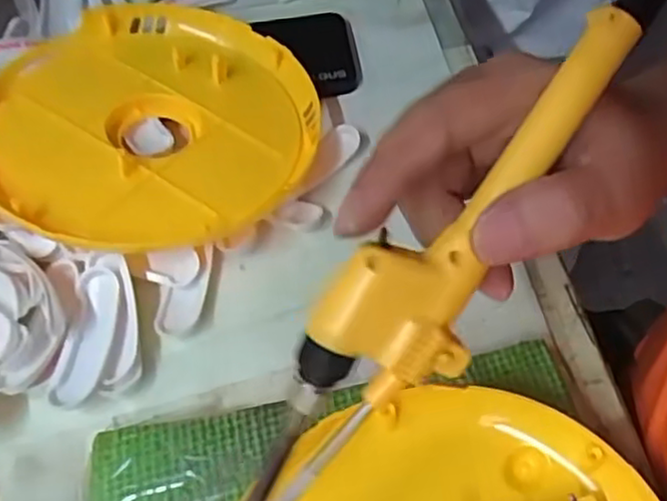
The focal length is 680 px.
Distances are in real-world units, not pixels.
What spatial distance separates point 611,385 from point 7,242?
317 millimetres

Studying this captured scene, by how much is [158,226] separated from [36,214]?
0.186 feet

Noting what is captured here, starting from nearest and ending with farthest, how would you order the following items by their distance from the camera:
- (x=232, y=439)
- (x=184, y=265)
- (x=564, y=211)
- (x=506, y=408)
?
(x=564, y=211) < (x=506, y=408) < (x=232, y=439) < (x=184, y=265)

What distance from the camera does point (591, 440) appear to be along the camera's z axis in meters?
0.269

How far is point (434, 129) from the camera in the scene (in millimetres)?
202

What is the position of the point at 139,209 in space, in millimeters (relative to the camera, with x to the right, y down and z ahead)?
(-98, -22, 378)

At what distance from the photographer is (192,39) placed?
45.8cm

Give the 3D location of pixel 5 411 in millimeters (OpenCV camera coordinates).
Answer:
(-151, 76, 355)

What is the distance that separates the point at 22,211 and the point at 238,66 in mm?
159

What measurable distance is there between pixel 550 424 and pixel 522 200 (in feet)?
0.401

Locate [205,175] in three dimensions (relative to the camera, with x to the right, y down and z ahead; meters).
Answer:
(-0.068, -0.042, 0.395)

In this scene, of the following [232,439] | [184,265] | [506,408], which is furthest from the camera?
[184,265]

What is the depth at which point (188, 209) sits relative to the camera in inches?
14.94

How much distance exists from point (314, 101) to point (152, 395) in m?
0.195

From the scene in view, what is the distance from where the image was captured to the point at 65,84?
426mm

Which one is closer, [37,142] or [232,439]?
[232,439]

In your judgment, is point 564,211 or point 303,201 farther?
point 303,201

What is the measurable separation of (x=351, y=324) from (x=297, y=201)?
8.01 inches

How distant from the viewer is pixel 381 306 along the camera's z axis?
0.688 ft

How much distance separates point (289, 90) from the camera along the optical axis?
437 millimetres

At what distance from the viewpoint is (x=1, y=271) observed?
376 mm

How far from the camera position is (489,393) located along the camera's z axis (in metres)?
0.285

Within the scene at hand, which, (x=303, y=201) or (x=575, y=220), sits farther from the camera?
(x=303, y=201)
